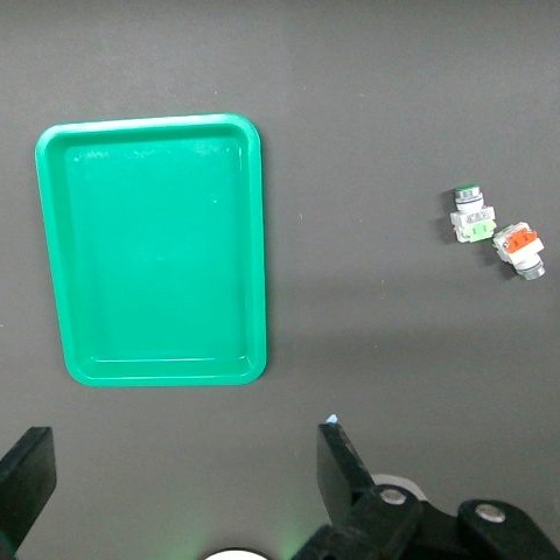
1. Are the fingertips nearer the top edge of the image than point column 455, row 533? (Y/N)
Y.
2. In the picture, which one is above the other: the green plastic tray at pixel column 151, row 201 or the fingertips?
The green plastic tray at pixel column 151, row 201.
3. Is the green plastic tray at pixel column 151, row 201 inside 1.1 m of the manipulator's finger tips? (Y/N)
Y.
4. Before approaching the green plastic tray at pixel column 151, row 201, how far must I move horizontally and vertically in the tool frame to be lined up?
Left: 0.071 m / up: 0.131 m.
